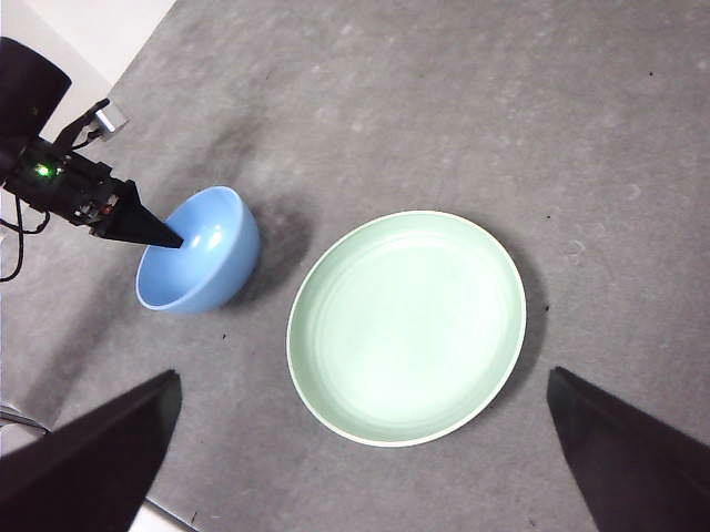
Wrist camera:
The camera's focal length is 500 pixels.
Query: Need depth of the plate at (407, 326) from the camera. (Unit: cm) Roughly is fine. Format: JSON
Result: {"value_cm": 41}
Query: Find a bowl and give the pixel. Format: JSON
Result: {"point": [205, 255]}
